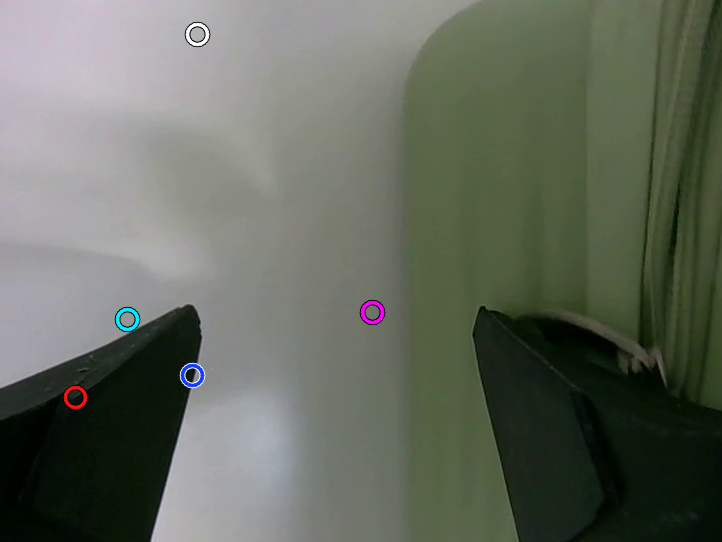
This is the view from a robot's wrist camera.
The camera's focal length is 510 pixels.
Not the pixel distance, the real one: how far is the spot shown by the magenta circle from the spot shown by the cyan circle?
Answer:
3.6 inches
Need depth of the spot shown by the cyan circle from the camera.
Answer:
6.9 inches
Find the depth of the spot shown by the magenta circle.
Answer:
8.3 inches
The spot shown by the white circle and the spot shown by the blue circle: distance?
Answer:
4.4 inches
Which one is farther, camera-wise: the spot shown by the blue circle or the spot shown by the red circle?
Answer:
The spot shown by the blue circle
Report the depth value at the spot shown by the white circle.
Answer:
6.6 inches
